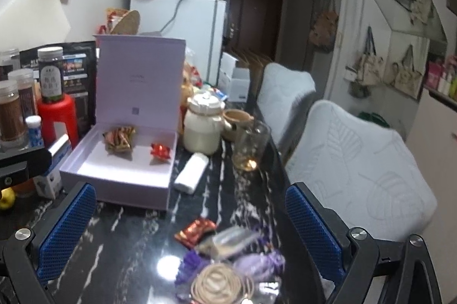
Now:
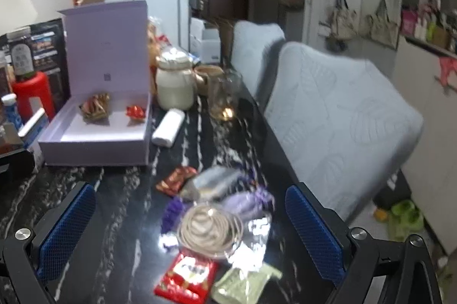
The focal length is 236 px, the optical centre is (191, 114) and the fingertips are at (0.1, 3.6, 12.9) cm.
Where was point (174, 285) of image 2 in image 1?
out of view
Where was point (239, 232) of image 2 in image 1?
[249, 292]
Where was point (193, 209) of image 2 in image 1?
[210, 266]
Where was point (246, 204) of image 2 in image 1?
[259, 267]
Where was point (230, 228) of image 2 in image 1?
[242, 288]
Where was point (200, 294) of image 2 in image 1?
out of view
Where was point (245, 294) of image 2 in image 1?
out of view
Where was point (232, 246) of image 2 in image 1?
[241, 303]
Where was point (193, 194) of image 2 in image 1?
[210, 250]
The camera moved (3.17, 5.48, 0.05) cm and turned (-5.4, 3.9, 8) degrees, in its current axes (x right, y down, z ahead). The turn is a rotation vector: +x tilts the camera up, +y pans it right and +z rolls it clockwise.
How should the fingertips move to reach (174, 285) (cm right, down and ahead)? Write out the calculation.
Same point in image 1: out of view, so can't triangulate
Depth by eye ≈ 22.3 cm
Right of the camera ≈ -1.9 cm
Down from the camera ≈ 20.1 cm
Offset = (right, down, depth) - fingertips = (-1.9, 20.1, 22.3) - (0.1, 3.6, 12.9) = (-2.0, 16.5, 9.4) cm
Between the fingers? no
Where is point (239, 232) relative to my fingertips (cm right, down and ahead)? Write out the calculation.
Same point in image 1: (249, 292)
Lens distortion: too large to triangulate
Depth by eye ≈ 27.0 cm
Right of the camera ≈ 6.1 cm
Down from the camera ≈ 15.1 cm
Offset = (right, down, depth) - fingertips = (6.1, 15.1, 27.0) - (0.1, 3.6, 12.9) = (6.0, 11.5, 14.1) cm
Between the fingers? no
